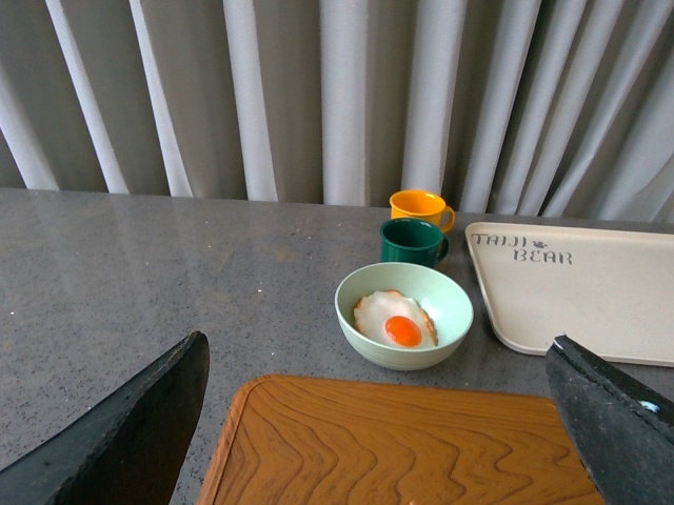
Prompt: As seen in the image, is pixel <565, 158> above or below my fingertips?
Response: above

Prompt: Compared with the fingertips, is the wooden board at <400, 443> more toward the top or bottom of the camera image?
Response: bottom

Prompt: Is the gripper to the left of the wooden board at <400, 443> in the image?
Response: yes

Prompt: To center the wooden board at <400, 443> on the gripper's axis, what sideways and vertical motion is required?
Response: 40 mm right / 210 mm down

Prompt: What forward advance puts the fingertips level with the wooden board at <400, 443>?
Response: 127 mm

